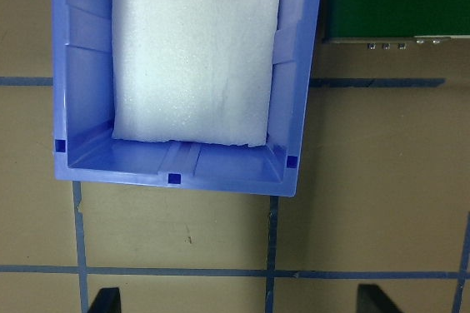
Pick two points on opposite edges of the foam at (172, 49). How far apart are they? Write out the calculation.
Physical size ≈ 15.9 cm
Edges: (114, 49), (272, 51)
Apparent size = √((272 - 114)² + (51 - 49)²) = 158 px
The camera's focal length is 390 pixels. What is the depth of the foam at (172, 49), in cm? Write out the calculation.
Depth = focal length × physical size / apparent size = 390 × 15.9 / 158 = 39.2 cm
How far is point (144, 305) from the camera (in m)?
0.502
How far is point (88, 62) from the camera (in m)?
0.342
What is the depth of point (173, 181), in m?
0.320
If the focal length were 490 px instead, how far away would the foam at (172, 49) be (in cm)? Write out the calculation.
Depth = focal length × physical size / apparent size = 490 × 15.9 / 158 = 49.3 cm
